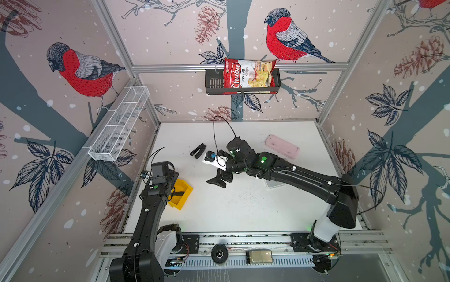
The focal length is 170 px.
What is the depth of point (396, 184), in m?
0.696
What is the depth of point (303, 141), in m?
1.127
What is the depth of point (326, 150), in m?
1.077
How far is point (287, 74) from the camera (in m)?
1.011
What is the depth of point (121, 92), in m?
0.876
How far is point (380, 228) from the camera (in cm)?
79.2
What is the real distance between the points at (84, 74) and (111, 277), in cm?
70.1
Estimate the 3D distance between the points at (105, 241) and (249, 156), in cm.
77.0
